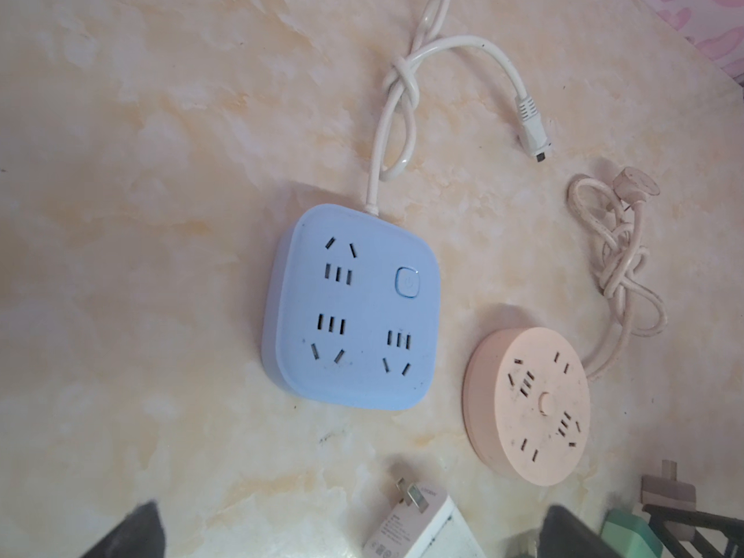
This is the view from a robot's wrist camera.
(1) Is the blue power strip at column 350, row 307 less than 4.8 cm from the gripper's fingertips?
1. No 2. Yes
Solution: 1
